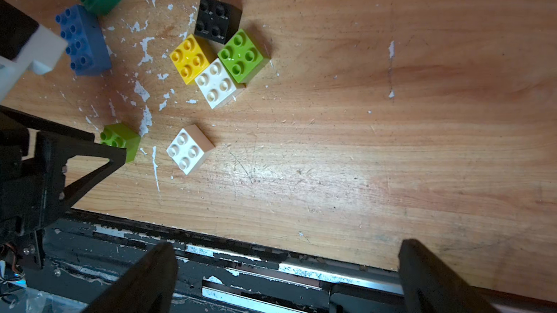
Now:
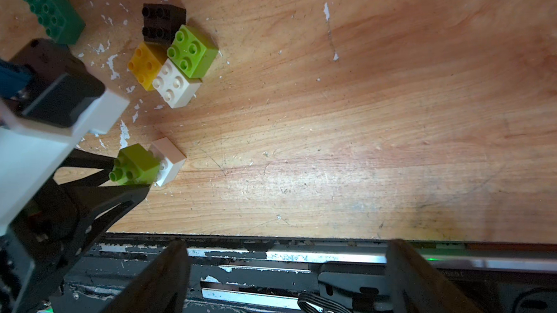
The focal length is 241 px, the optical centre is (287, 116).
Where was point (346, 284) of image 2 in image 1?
[357, 308]
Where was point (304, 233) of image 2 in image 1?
[323, 253]
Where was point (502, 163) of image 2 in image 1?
[528, 224]
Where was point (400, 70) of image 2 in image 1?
[452, 121]
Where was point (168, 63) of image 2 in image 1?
[218, 63]
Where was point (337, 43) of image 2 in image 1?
[396, 81]
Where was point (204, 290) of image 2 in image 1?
[205, 289]
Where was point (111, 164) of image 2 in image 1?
moved
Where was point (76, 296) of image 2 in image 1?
[58, 273]
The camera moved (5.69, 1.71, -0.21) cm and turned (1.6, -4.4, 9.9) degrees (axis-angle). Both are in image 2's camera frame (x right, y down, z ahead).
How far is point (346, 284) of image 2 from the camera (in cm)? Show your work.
Match in image 1: (357, 308)
Lens distortion: small, but non-square pixels can throw off triangulation
Depth by eye ≈ 22.1 cm
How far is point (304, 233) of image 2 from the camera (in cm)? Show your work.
Match in image 1: (323, 253)
Lens distortion: small, but non-square pixels can throw off triangulation
Depth by eye ≈ 22.5 cm
